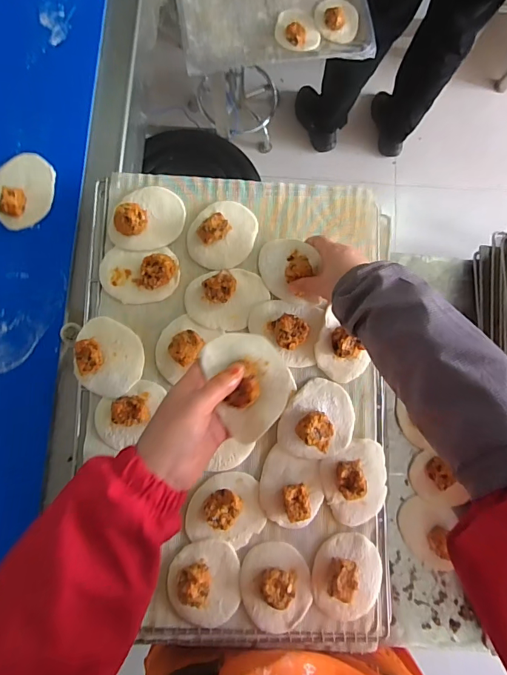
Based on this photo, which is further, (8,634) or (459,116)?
(459,116)

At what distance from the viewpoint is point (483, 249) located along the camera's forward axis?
0.66 metres

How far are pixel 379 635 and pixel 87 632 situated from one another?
15.39 inches

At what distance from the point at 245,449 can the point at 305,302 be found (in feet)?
0.70

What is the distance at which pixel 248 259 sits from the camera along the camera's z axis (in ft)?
1.87

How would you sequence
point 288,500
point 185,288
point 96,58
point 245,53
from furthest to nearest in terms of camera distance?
point 245,53 → point 96,58 → point 185,288 → point 288,500

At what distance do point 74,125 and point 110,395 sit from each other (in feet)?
1.38

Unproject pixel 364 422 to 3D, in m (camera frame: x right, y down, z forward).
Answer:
(0.150, 0.115, 0.552)

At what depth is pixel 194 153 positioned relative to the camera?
82.4cm

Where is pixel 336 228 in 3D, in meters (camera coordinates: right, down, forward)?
(0.120, -0.156, 0.586)

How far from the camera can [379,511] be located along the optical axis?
55.0 cm

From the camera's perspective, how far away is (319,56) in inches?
33.72

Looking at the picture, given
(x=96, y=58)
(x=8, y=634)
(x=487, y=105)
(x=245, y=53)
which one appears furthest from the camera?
(x=487, y=105)

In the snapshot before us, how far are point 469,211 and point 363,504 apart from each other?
4.455ft

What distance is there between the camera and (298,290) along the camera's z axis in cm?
53.7

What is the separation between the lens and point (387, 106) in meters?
1.41

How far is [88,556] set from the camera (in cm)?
30.2

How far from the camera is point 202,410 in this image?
34.7cm

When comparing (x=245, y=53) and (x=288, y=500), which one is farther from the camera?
(x=245, y=53)

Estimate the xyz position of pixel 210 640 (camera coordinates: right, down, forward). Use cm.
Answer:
(-5.4, 37.9, 51.1)

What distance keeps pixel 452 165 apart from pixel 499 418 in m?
1.45

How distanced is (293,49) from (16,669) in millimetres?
1036

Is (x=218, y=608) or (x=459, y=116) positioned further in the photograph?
(x=459, y=116)
